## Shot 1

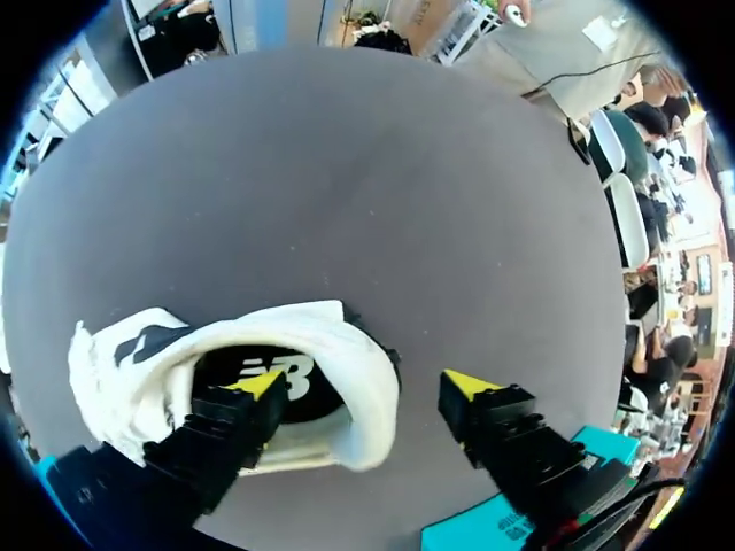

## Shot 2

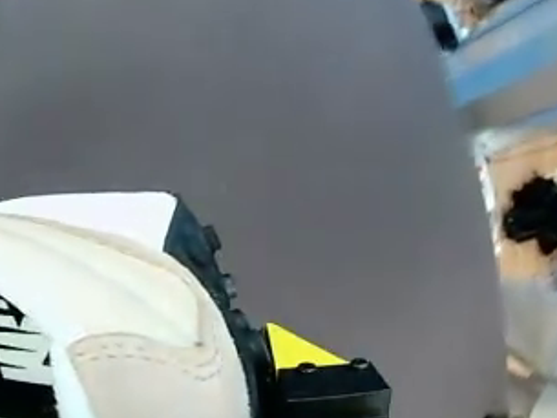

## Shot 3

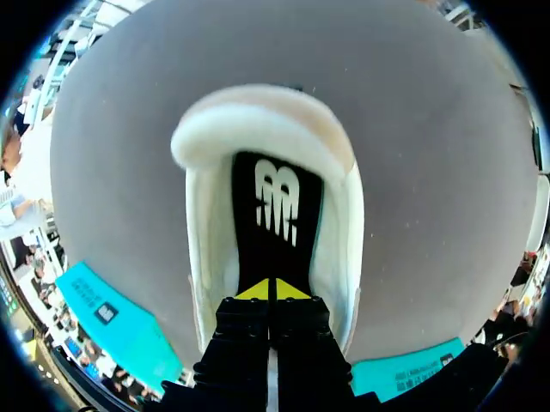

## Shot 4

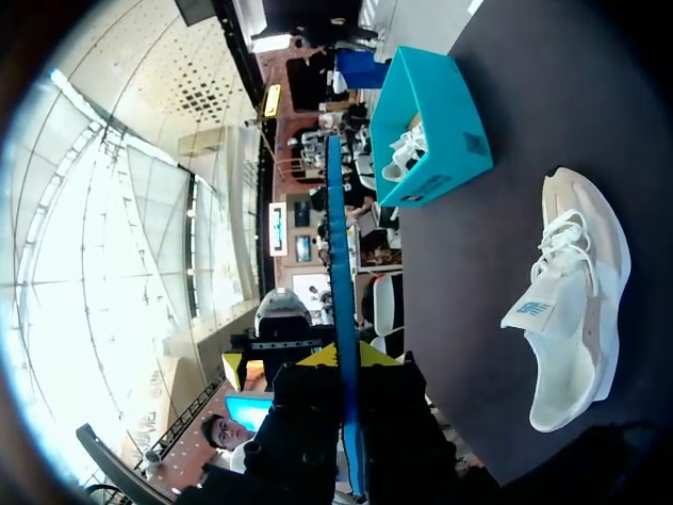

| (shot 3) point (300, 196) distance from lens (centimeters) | 11.1 |
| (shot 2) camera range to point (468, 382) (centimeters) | 55.5 |
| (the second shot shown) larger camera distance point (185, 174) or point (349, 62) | point (349, 62) |
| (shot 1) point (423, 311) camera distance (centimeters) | 20.0 |
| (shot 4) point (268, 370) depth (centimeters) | 24.5 |
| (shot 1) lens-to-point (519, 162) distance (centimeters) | 25.7 |
